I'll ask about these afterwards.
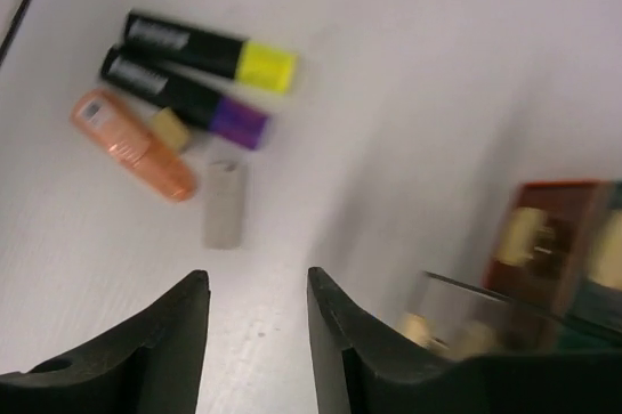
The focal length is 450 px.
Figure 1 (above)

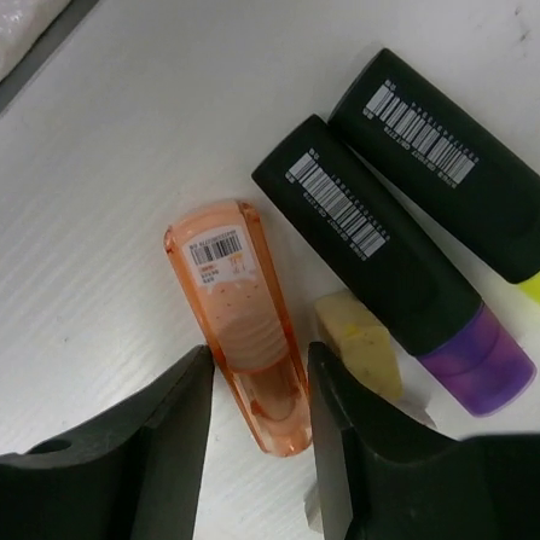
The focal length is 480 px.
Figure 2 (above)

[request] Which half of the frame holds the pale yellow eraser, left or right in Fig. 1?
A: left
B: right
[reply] A
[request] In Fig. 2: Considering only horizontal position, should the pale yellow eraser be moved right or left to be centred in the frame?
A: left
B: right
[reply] A
